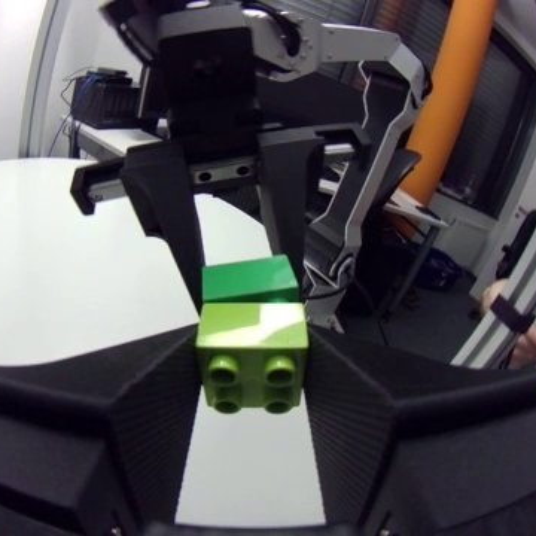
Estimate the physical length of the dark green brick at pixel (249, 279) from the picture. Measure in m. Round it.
0.03 m

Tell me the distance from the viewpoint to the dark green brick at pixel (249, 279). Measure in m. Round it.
0.11 m

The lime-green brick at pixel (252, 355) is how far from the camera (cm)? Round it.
9 cm

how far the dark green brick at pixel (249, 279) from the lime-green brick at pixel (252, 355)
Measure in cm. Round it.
3 cm

